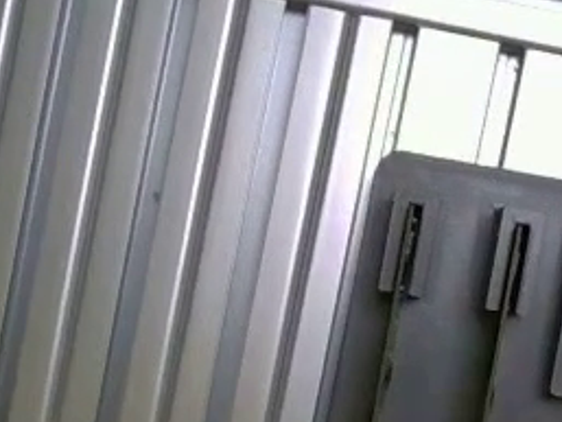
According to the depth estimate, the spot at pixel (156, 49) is 33 cm from the camera.
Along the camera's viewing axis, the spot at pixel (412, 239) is 29 cm out.
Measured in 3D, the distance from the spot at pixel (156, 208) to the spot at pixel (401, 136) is 9 cm.
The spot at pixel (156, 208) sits 33 cm from the camera.
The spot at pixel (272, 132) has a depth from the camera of 33 cm.
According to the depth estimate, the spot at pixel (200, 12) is 33 cm from the camera.
